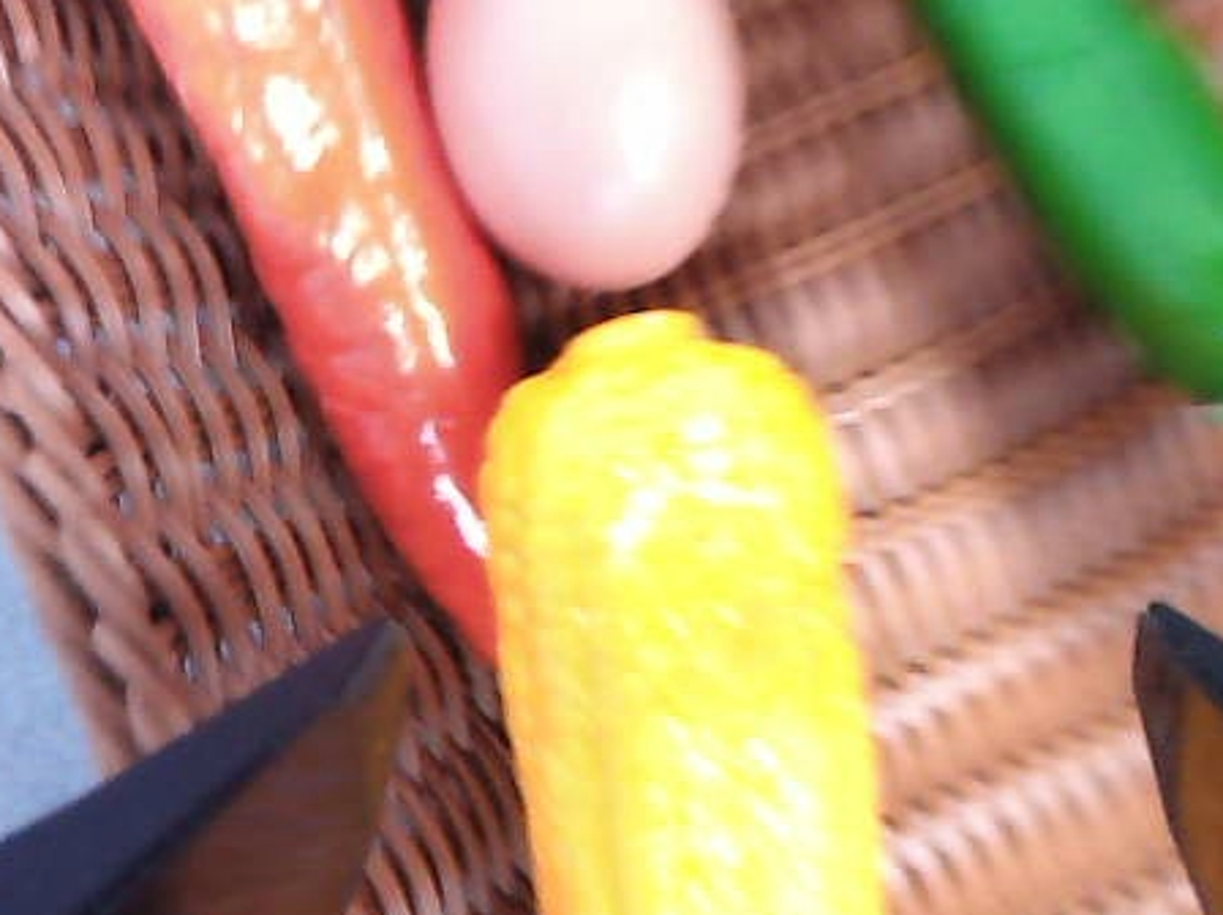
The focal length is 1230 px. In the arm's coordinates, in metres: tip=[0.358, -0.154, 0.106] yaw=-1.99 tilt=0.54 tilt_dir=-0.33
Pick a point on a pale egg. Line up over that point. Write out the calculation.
Pale egg: at (586, 74)
Where the gripper would land: (794, 632)
Gap right in the picture ≈ -0.028 m
Gap up in the picture ≈ 0.074 m
Picture right, in the arm's axes = (cos(yaw), sin(yaw)) = (cos(-1.99), sin(-1.99)) = (-0.407, -0.913)
Picture up, in the arm's axes = (-sin(yaw), cos(yaw)) = (0.913, -0.407)
Move = gap right × picture right + gap up × picture up = -0.028 × (-0.407, -0.913) + 0.074 × (0.913, -0.407) = (0.079, -0.005) m
Target = tip + move = (0.358, -0.154) + (0.079, -0.005) = (0.437, -0.159) m
Distance to move = √(0.079² + (-0.005)²) = 0.079 m
Lined up already (within 0.02 m)? 0.079 ≥ 0.02, so no
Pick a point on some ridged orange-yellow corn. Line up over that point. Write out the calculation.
Ridged orange-yellow corn: at (676, 673)
Where the gripper would land: (794, 632)
Gap right in the picture ≈ -0.014 m
Gap up in the picture ≈ -0.004 m
Picture right, in the arm's axes = (cos(yaw), sin(yaw)) = (cos(-1.99), sin(-1.99)) = (-0.407, -0.913)
Picture up, in the arm's axes = (-sin(yaw), cos(yaw)) = (0.913, -0.407)
Move = gap right × picture right + gap up × picture up = -0.014 × (-0.407, -0.913) + (-0.004) × (0.913, -0.407) = (0.002, 0.014) m
Target = tip + move = (0.358, -0.154) + (0.002, 0.014) = (0.360, -0.140) m
Distance to move = √(0.002² + 0.014²) = 0.014 m
Lined up already (within 0.02 m)? 0.014 < 0.02, so yes
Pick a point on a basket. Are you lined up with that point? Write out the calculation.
Basket: at (1030, 507)
Where the gripper would land: (794, 632)
Gap right in the picture ≈ 0.036 m
Gap up in the picture ≈ 0.017 m
Picture right, in the arm's axes = (cos(yaw), sin(yaw)) = (cos(-1.99), sin(-1.99)) = (-0.407, -0.913)
Picture up, in the arm's axes = (-sin(yaw), cos(yaw)) = (0.913, -0.407)
Move = gap right × picture right + gap up × picture up = 0.036 × (-0.407, -0.913) + 0.017 × (0.913, -0.407) = (0.001, -0.040) m
Target = tip + move = (0.358, -0.154) + (0.001, -0.040) = (0.359, -0.194) m
Distance to move = √(0.001² + (-0.040)²) = 0.040 m
Lined up (within 0.02 m)? 0.040 ≥ 0.02, so no
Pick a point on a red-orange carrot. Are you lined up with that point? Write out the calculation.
Red-orange carrot: at (292, 156)
Where the gripper would land: (794, 632)
Gap right in the picture ≈ -0.066 m
Gap up in the picture ≈ 0.062 m
Picture right, in the arm's axes = (cos(yaw), sin(yaw)) = (cos(-1.99), sin(-1.99)) = (-0.407, -0.913)
Picture up, in the arm's axes = (-sin(yaw), cos(yaw)) = (0.913, -0.407)
Move = gap right × picture right + gap up × picture up = -0.066 × (-0.407, -0.913) + 0.062 × (0.913, -0.407) = (0.083, 0.035) m
Target = tip + move = (0.358, -0.154) + (0.083, 0.035) = (0.441, -0.119) m
Distance to move = √(0.083² + 0.035²) = 0.090 m
Lined up (within 0.02 m)? 0.090 ≥ 0.02, so no
